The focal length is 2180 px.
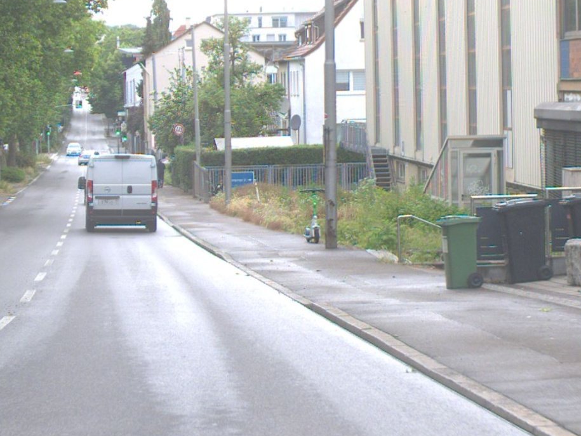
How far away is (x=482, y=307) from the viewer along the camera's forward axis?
2303 centimetres

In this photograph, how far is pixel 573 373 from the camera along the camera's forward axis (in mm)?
15052

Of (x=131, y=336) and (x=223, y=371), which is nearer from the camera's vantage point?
(x=223, y=371)

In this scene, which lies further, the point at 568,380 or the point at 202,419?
the point at 568,380

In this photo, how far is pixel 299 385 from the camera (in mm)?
15377

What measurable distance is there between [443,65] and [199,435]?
68005mm

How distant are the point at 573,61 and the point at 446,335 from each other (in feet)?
127

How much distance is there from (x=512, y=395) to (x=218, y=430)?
2.37 meters

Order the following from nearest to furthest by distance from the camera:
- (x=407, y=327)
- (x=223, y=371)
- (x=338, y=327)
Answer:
1. (x=223, y=371)
2. (x=407, y=327)
3. (x=338, y=327)

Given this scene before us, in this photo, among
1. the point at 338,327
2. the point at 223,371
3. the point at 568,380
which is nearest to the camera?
the point at 568,380

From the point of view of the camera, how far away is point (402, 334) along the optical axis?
63.8ft

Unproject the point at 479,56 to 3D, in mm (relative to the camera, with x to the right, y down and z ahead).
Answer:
(6196, -5260, 71882)

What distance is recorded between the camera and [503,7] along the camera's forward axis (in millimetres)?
66941

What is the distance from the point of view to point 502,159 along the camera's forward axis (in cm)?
5683

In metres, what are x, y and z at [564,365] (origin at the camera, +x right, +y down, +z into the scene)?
(1.99, 1.06, 15.90)

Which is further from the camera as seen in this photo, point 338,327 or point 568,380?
point 338,327

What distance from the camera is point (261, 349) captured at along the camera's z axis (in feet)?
61.2

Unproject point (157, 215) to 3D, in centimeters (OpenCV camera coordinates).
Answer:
(-377, -9, 6166)

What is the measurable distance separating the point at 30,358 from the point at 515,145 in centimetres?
4012

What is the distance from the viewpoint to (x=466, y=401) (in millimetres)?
14419

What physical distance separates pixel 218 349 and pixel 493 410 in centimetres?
527

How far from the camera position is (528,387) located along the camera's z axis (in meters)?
14.6

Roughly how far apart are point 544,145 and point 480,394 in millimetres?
47385
